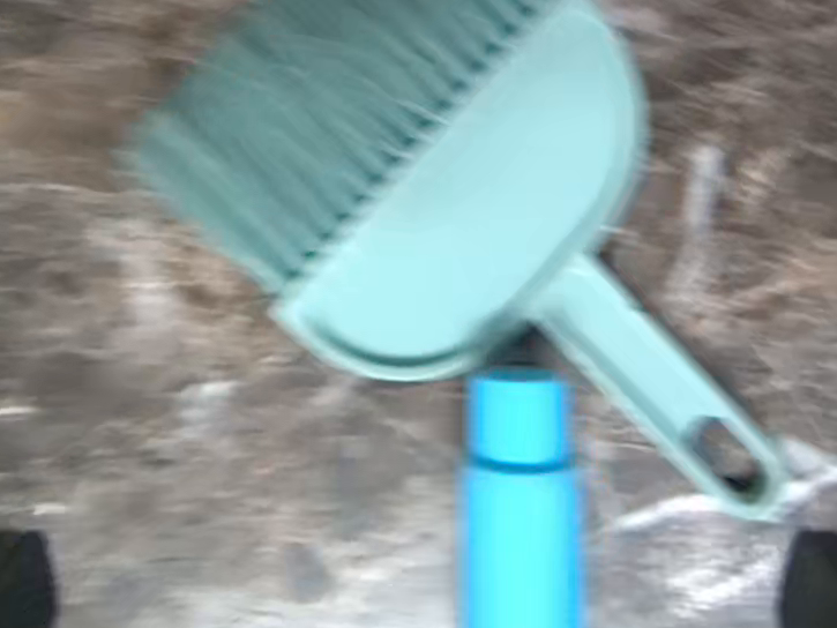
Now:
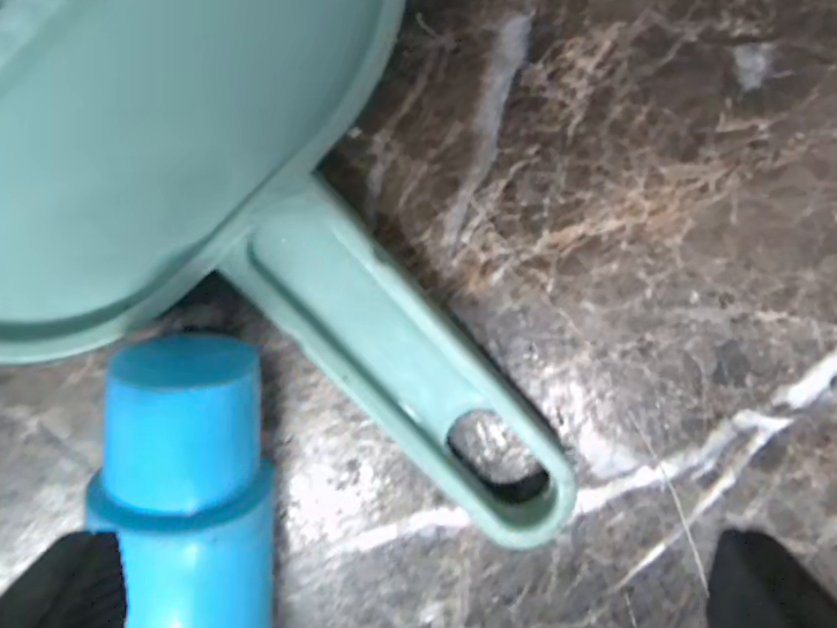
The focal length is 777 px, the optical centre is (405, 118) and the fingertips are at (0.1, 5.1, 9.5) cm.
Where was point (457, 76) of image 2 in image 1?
[670, 189]
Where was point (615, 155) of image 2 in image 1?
[783, 236]
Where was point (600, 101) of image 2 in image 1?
[769, 199]
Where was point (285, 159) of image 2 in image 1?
[568, 247]
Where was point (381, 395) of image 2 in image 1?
[641, 408]
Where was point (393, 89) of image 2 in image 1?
[632, 199]
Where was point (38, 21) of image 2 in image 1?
[419, 167]
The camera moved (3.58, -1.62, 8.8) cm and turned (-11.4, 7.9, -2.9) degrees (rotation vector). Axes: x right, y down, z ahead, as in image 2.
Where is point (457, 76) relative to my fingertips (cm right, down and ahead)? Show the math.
In image 1: (670, 189)
Lens distortion: small
Corrected for the turn = (670, 189) rotated by (11.4, -7.9, 2.9) degrees = (555, 44)
Shift in x = 555 - 457 = 98 px
Pixels from centre = 555 - 405 = 150 px
Depth = (focal length · move right - pixels from centre · move ahead) / shift = (777 · 3.58 - 150 · 8.8) / 98 = (2781.66 - 1320) / 98 = 1461.66 / 98 = 14.9 cm
Right of the camera = (x - centre x) · depth / focal length = (457 - 405) · 14.9 / 777 = 1.0 cm
Down from the camera = (y - centre y) · depth / focal length = (76 - 118) · 14.9 / 777 = -0.8 cm
Offset = (right, down, depth) - fingertips = (1.0, -0.8, 14.9) - (0.1, 5.1, 9.5) = (0.9, -5.9, 5.4) cm
Between the fingers? no
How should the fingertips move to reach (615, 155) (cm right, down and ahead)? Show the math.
In image 1: (783, 236)
Lens distortion: small, but non-square pixels can throw off triangulation
Depth ≈ 14.7 cm
Right of the camera = (x - centre x) · depth / focal length = (615 - 405) · 14.7 / 777 = 4.0 cm
Down from the camera = (y - centre y) · depth / focal length = (155 - 118) · 14.7 / 777 = 0.7 cm
Offset = (right, down, depth) - fingertips = (4.0, 0.7, 14.7) - (0.1, 5.1, 9.5) = (3.9, -4.4, 5.2) cm
Between the fingers? no
